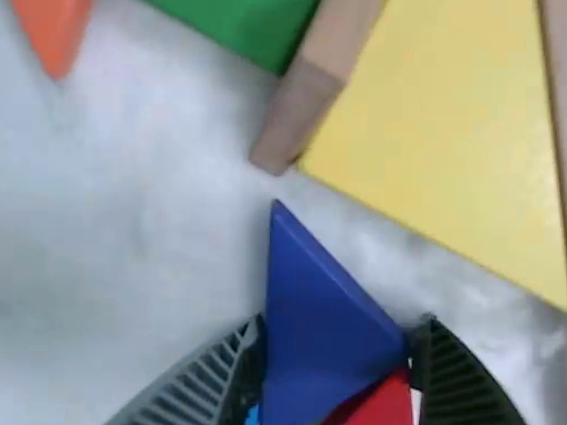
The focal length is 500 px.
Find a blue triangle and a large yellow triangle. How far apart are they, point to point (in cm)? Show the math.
Blue triangle: pixel (334, 343), depth ~ 11.5 cm
Large yellow triangle: pixel (437, 137), depth ~ 8.9 cm
Offset across the image ~ 4.5 cm
Depth offset = 11.5 - 8.9 = 2.6 cm
Total distance = sqrt(offset across the image**2 + depth offset**2) = sqrt(4.5**2 + 2.6**2) = 5.2 cm
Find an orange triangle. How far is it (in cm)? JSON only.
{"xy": [51, 8], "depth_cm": 7.8}
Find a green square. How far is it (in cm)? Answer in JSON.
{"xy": [258, 19], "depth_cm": 8.0}
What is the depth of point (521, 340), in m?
0.120
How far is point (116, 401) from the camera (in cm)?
13.0
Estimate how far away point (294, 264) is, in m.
0.105
